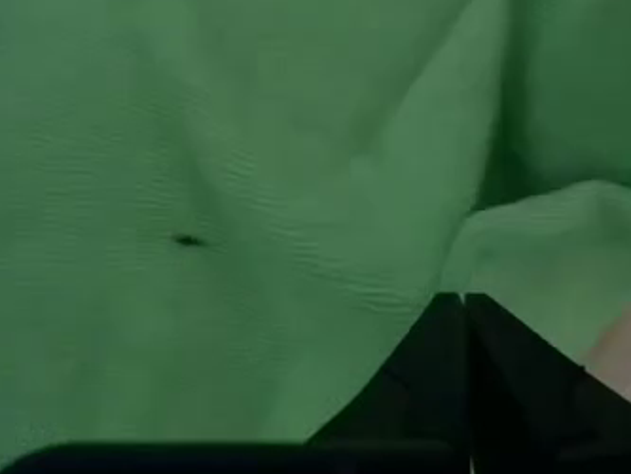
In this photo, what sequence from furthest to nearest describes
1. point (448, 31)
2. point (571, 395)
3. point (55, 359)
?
1. point (448, 31)
2. point (55, 359)
3. point (571, 395)

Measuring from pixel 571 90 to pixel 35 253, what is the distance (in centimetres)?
16.2

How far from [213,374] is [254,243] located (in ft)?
0.136

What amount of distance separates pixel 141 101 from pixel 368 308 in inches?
3.69

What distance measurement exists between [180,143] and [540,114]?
113mm

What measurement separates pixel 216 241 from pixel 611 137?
12.3 centimetres

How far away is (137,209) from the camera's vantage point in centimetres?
19.1

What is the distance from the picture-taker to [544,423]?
0.199ft

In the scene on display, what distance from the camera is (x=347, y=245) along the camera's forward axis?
0.645 ft

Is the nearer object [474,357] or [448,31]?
[474,357]

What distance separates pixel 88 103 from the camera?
19.0 centimetres

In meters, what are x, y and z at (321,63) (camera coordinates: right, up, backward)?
(0.002, 0.059, -0.210)

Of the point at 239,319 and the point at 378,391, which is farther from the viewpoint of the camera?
the point at 239,319

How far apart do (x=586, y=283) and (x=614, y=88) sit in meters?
0.065

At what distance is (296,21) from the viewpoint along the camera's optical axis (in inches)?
8.22

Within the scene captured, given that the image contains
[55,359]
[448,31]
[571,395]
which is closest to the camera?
[571,395]

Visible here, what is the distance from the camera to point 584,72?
0.560 feet

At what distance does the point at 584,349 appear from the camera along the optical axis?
212 millimetres

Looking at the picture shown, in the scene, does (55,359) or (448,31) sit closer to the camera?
(55,359)

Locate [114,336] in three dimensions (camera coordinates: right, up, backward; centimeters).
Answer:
(-5.6, -2.8, -18.7)

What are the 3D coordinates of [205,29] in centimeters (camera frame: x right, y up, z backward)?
(-3.4, 6.6, -20.1)

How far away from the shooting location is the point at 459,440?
59 mm

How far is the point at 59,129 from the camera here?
0.188 metres
